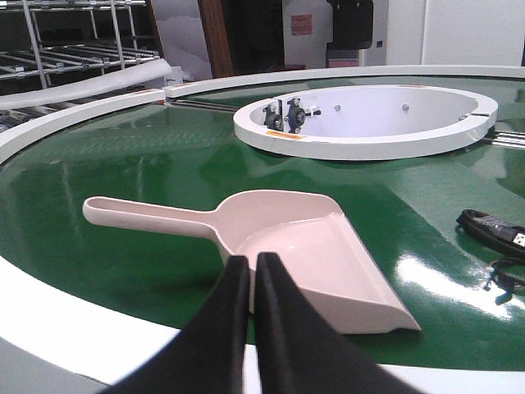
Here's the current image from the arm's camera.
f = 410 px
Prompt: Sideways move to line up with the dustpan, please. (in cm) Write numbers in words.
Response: Five centimetres right

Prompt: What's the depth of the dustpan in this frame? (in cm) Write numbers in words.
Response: Forty-five centimetres

